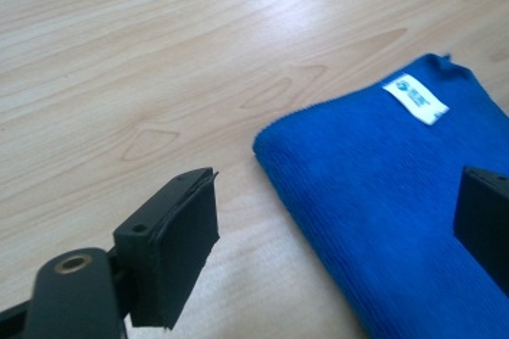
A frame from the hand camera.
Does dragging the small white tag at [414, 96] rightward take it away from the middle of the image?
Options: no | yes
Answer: yes
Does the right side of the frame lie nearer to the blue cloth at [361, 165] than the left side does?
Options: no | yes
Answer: yes
